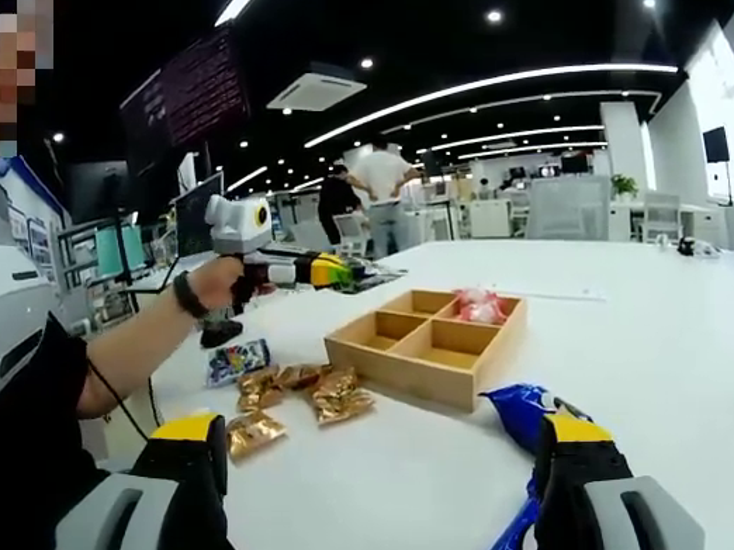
<question>Need depth of the point at (246, 187) from the camera. (Unit: m) Reply in plain English.</question>
<answer>The camera depth at the point at (246, 187) is 5.38 m.</answer>
<question>Say which is nearer to the lens: the point at (463, 187) or the point at (487, 322). Reply in plain English.</question>
<answer>The point at (463, 187) and the point at (487, 322) differ in depth, and the closer of them is the point at (487, 322).</answer>
<question>How much distance lies between the point at (512, 196) and the point at (146, 355), point to point (m)? Reply in plain English.</question>
<answer>The distance of the point at (512, 196) from the point at (146, 355) is about 5.79 m.</answer>
